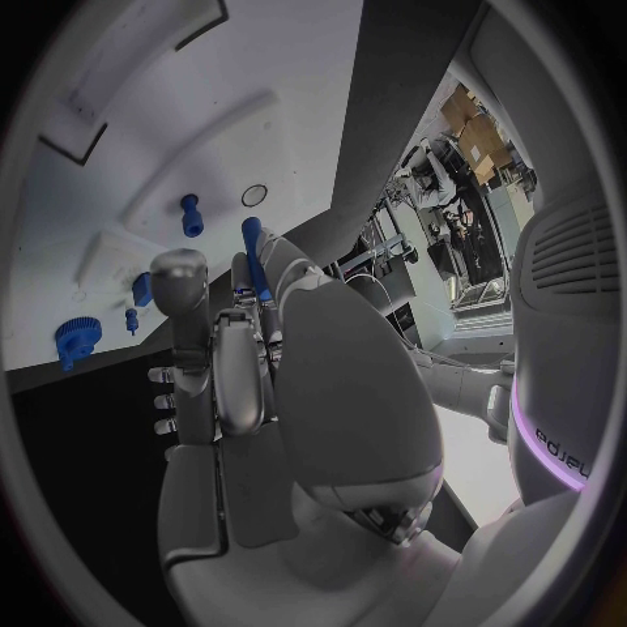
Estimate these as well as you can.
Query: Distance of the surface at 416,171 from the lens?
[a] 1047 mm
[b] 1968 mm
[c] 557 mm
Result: [b]
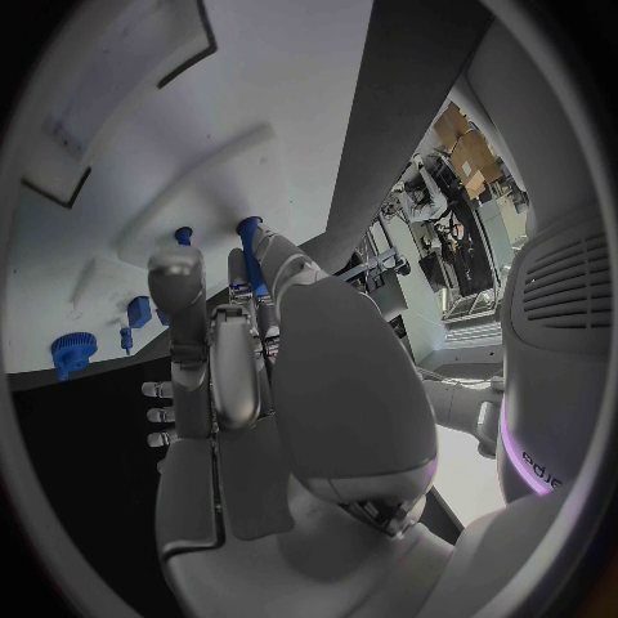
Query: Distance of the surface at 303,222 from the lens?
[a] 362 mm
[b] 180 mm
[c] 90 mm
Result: [b]
